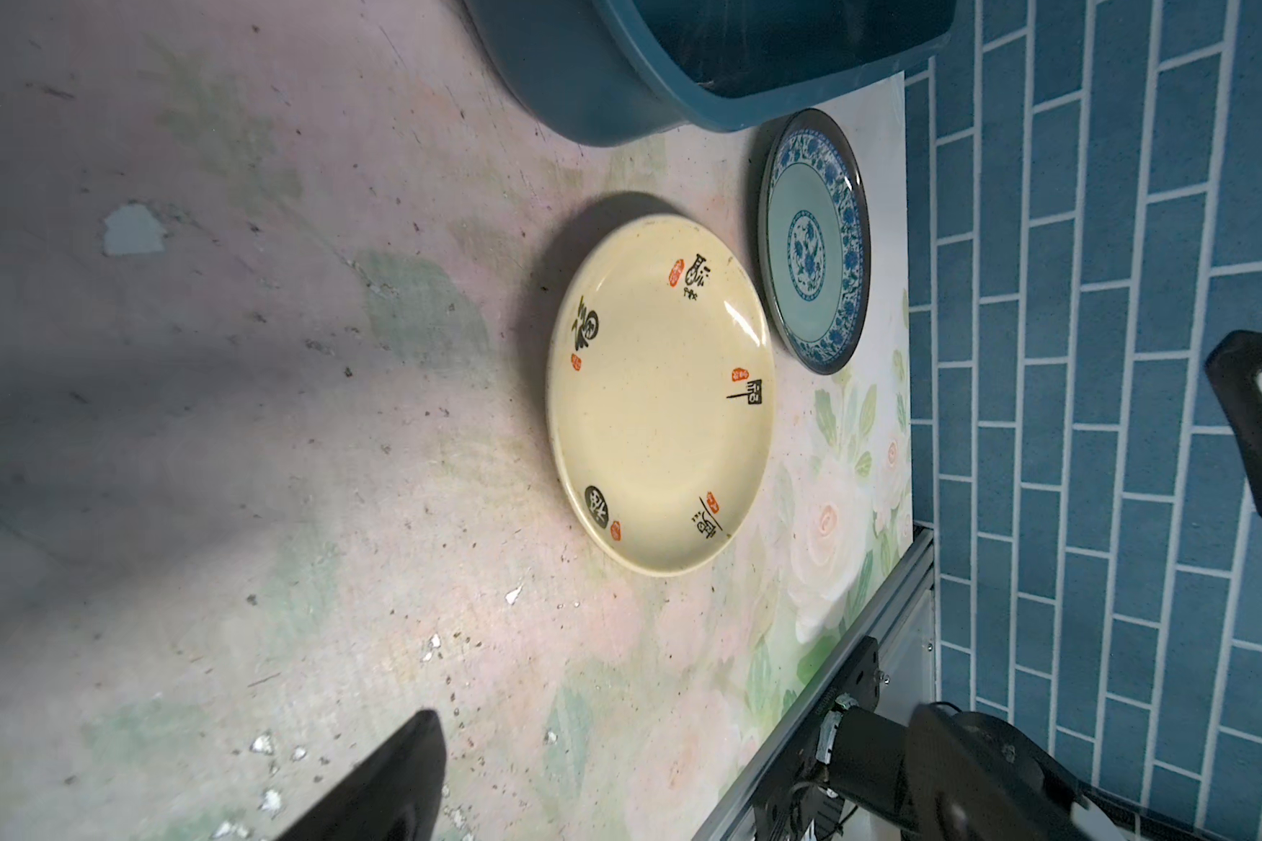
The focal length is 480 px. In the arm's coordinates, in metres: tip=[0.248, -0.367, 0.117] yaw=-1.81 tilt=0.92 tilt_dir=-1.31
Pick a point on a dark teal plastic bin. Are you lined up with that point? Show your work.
Dark teal plastic bin: at (622, 55)
Spot straight below the gripper: (432, 597)
Gap right in the image ≈ 0.022 m
Gap up in the image ≈ 0.142 m
Image right, in the arm's axes = (cos(yaw), sin(yaw)) = (cos(-1.81), sin(-1.81)) = (-0.237, -0.972)
Image up, in the arm's axes = (-sin(yaw), cos(yaw)) = (0.972, -0.237)
Move = gap right × image right + gap up × image up = 0.022 × (-0.237, -0.972) + 0.142 × (0.972, -0.237) = (0.133, -0.055) m
Target = tip + move = (0.248, -0.367) + (0.133, -0.055) = (0.381, -0.422) m
Distance to move = √(0.133² + (-0.055)²) = 0.144 m
Lined up (within 0.02 m)? 0.144 ≥ 0.02, so no
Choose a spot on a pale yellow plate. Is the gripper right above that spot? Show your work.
Pale yellow plate: at (660, 356)
Spot straight below the gripper: (432, 597)
Gap right in the image ≈ 0.106 m
Gap up in the image ≈ 0.081 m
Image right, in the arm's axes = (cos(yaw), sin(yaw)) = (cos(-1.81), sin(-1.81)) = (-0.237, -0.972)
Image up, in the arm's axes = (-sin(yaw), cos(yaw)) = (0.972, -0.237)
Move = gap right × image right + gap up × image up = 0.106 × (-0.237, -0.972) + 0.081 × (0.972, -0.237) = (0.054, -0.122) m
Target = tip + move = (0.248, -0.367) + (0.054, -0.122) = (0.302, -0.489) m
Distance to move = √(0.054² + (-0.122)²) = 0.133 m
Lined up (within 0.02 m)? 0.133 ≥ 0.02, so no
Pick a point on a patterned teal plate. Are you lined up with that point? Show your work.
Patterned teal plate: at (814, 217)
Spot straight below the gripper: (432, 597)
Gap right in the image ≈ 0.255 m
Gap up in the image ≈ 0.181 m
Image right, in the arm's axes = (cos(yaw), sin(yaw)) = (cos(-1.81), sin(-1.81)) = (-0.237, -0.972)
Image up, in the arm's axes = (-sin(yaw), cos(yaw)) = (0.972, -0.237)
Move = gap right × image right + gap up × image up = 0.255 × (-0.237, -0.972) + 0.181 × (0.972, -0.237) = (0.115, -0.291) m
Target = tip + move = (0.248, -0.367) + (0.115, -0.291) = (0.363, -0.658) m
Distance to move = √(0.115² + (-0.291)²) = 0.313 m
Lined up (within 0.02 m)? 0.313 ≥ 0.02, so no
